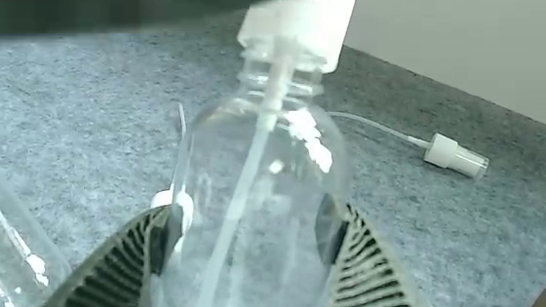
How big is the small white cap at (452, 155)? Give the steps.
Physical size ~ 4.3 cm
Edges: (429, 145), (484, 170)
Size in pixels = sqrt((484 - 429)**2 + (170 - 145)**2) = 60 px
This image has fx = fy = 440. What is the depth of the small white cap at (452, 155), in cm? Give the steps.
Depth = focal length * physical size / size in pixels = 440 * 4.3 / 60 = 31.5 cm
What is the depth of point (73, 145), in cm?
30.7
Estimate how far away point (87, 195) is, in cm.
27.2
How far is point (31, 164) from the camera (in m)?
0.288
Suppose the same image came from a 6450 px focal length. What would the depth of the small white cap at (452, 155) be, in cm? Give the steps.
Depth = focal length * physical size / size in pixels = 6450 * 4.3 / 60 = 462.2 cm
